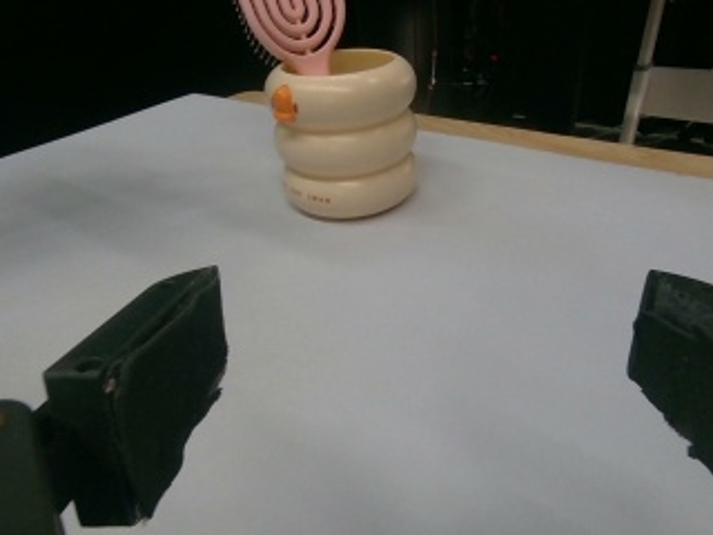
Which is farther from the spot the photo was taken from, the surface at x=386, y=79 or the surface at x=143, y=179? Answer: the surface at x=143, y=179
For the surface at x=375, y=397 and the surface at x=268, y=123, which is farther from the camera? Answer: the surface at x=268, y=123
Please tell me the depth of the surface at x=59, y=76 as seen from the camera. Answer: about 83.3 centimeters
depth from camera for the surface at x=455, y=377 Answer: about 21.9 centimeters
